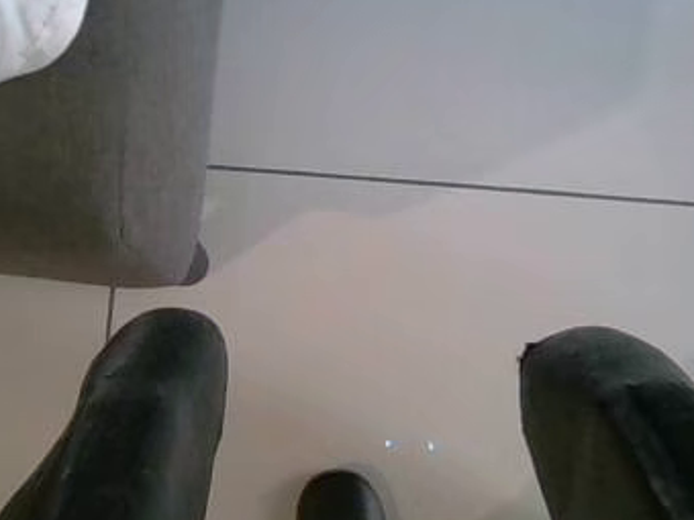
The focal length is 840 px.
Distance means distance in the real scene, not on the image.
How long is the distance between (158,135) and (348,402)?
0.338 metres

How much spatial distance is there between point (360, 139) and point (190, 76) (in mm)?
274

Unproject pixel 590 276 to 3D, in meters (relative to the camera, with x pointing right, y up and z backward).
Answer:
(0.194, -0.013, -0.681)

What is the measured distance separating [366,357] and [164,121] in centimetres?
32.8

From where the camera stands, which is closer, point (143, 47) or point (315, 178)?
point (143, 47)

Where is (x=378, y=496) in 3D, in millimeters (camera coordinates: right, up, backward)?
(24, -185, -651)

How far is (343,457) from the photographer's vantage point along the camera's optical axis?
654 millimetres

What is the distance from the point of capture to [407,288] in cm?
67.1

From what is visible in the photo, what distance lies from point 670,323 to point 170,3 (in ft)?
1.584

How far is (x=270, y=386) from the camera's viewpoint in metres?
0.658

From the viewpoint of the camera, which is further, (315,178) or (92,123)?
(315,178)

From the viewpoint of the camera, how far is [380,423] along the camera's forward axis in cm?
65.8

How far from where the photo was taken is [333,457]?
2.145ft

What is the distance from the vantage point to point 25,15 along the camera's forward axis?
28.0 centimetres

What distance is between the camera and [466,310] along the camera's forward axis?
671mm

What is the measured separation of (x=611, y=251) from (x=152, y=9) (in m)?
0.454

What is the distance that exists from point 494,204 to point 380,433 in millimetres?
205

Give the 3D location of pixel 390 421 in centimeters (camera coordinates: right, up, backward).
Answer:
(3.4, -12.7, -65.8)

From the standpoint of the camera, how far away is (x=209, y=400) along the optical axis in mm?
86

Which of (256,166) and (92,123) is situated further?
(256,166)

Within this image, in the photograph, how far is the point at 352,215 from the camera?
676 millimetres
